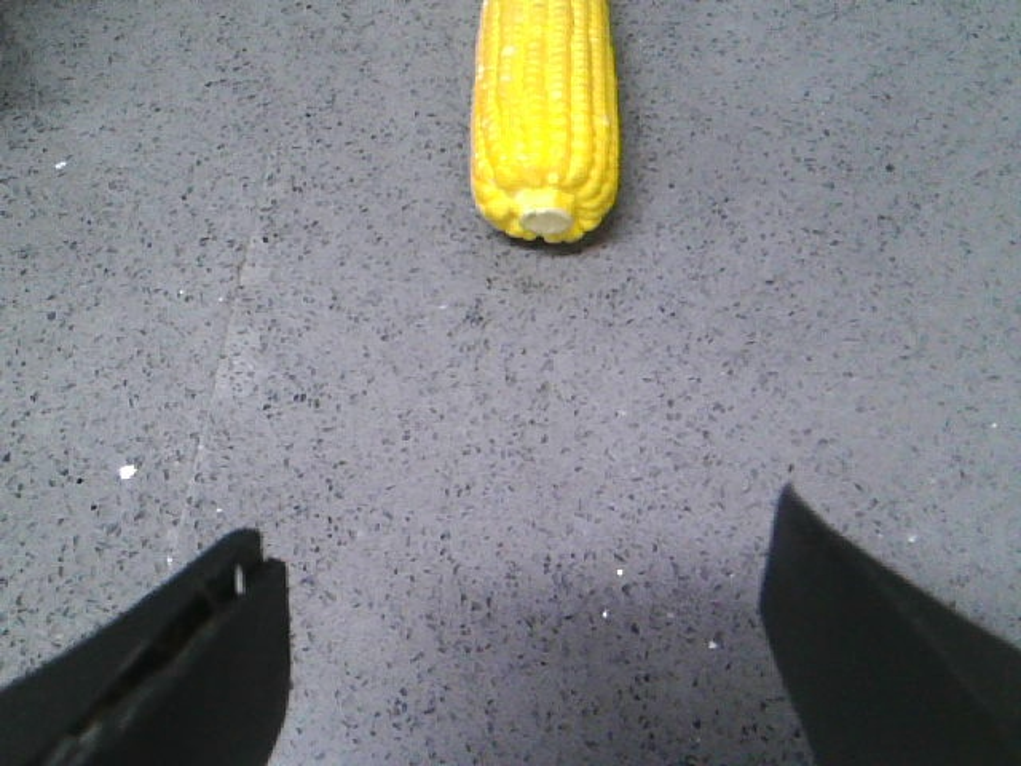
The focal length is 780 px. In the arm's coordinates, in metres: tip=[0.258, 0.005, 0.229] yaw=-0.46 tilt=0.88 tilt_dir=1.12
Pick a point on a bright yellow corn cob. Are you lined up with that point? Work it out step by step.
Bright yellow corn cob: at (544, 104)
Spot straight below the gripper: (534, 692)
Offset right in the image: about 0.010 m
Offset up in the image: about 0.173 m
Image right, in the arm's axes = (cos(yaw), sin(yaw)) = (cos(-0.46), sin(-0.46)) = (0.896, -0.444)
Image up, in the arm's axes = (-sin(yaw), cos(yaw)) = (0.444, 0.896)
Move = offset right * image right + offset up * image up = 0.010 * (0.896, -0.444) + 0.173 * (0.444, 0.896) = (0.086, 0.151) m
Goal = tip + move = (0.258, 0.005) + (0.086, 0.151) = (0.344, 0.156) m
Distance to move = sqrt(0.086^2 + 0.151^2) = 0.174 m
Lined up (within 0.02 m)? 0.174 >= 0.02, so no
